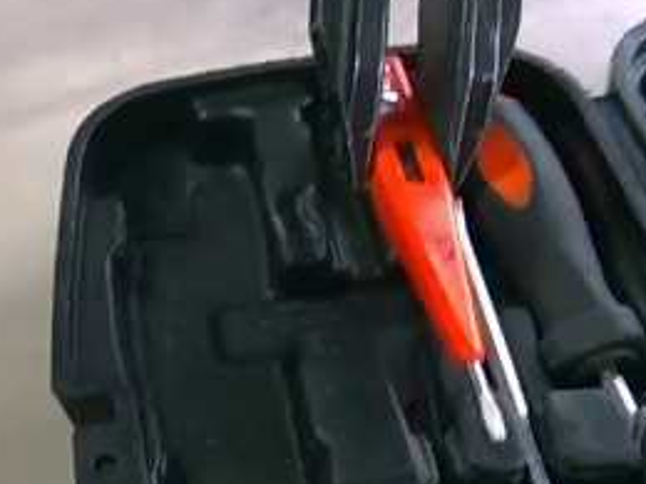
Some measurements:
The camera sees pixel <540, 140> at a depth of 0.254 meters.
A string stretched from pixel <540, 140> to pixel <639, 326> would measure 0.056 meters.
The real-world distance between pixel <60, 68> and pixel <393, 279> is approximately 0.140 meters.
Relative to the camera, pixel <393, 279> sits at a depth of 0.244 meters.
